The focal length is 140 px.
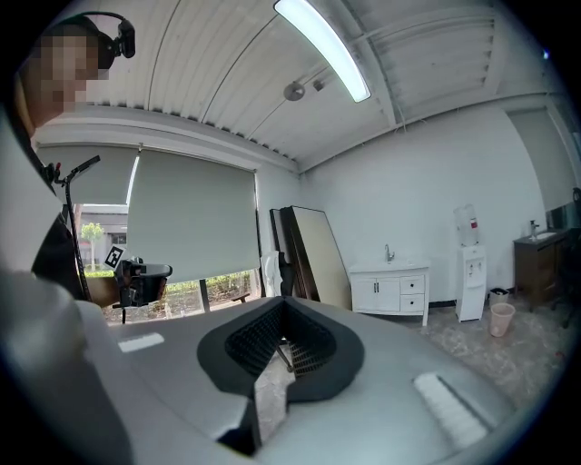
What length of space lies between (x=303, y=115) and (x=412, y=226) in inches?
87.15

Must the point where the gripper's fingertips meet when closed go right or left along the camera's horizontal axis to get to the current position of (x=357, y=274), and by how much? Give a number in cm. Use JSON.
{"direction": "right", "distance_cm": 97.2}

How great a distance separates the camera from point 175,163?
144.8 centimetres

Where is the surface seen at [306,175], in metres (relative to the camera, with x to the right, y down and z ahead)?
(0.438, -1.191, 2.926)

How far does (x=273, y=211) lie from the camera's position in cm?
212.4

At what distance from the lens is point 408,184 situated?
5.206 ft

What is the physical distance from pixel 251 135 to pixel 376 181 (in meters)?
2.115

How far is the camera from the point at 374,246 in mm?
1973

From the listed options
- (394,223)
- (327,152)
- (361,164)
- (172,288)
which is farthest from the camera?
(327,152)

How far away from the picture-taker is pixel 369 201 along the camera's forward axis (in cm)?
202.5

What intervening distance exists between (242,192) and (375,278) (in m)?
2.313

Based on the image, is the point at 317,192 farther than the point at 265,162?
Yes

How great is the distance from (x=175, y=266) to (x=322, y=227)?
2220 millimetres

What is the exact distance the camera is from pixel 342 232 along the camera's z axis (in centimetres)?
236.5

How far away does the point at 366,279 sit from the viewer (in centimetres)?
162.3

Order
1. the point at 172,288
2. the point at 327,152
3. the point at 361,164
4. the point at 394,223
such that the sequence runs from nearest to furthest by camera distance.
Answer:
the point at 172,288
the point at 394,223
the point at 361,164
the point at 327,152

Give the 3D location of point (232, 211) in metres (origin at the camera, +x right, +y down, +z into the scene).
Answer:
(-0.810, -0.274, 1.989)

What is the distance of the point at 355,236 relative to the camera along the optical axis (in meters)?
2.196

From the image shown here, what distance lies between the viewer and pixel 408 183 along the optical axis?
5.206ft

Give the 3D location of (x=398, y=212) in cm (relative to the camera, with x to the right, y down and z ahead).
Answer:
(166.5, -25.8, 172.3)

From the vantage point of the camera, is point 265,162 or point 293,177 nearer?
point 265,162

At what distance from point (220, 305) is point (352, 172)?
307.0 centimetres

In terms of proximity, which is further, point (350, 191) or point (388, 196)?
point (350, 191)

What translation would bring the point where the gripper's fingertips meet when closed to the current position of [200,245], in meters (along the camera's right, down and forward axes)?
(-1.099, 0.156, 1.484)

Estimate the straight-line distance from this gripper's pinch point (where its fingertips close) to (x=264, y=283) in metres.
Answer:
1.678

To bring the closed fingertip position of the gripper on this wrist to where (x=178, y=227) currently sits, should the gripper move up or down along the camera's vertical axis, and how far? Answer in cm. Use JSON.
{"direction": "up", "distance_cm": 7.5}

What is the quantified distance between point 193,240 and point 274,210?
1.228 m
